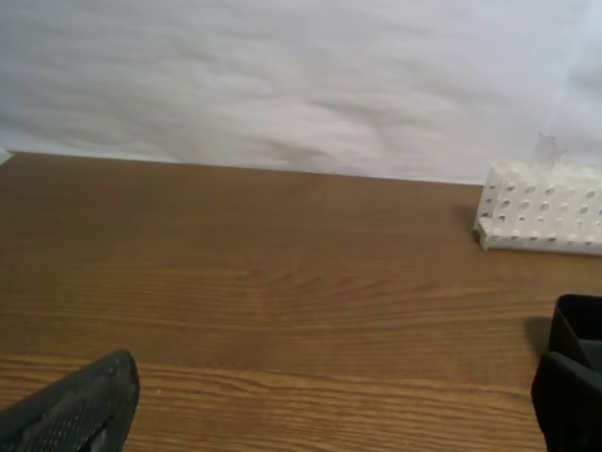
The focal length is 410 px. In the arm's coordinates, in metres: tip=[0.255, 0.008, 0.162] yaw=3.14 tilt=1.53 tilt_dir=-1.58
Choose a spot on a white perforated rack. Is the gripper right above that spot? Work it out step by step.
White perforated rack: pixel (562, 209)
Spot straight below the gripper: below the image
Error right in the image ≈ 0.243 m
Error up in the image ≈ 0.352 m
Image right, in the arm's axes = (cos(yaw), sin(yaw)) = (cos(3.14), sin(3.14)) = (-1.000, 0.002)
Image up, in the arm's axes = (-sin(yaw), cos(yaw)) = (-0.002, -1.000)
Move = error right × image right + error up × image up = 0.243 × (-1.000, 0.002) + 0.352 × (-0.002, -1.000) = (-0.244, -0.352) m
Goal = tip + move = (0.255, 0.008) + (-0.244, -0.352) = (0.011, -0.344) m
Length of the move = √((-0.244)² + (-0.352)²) = 0.428 m
Lined up (within 0.02 m)? 0.428 ≥ 0.02, so no
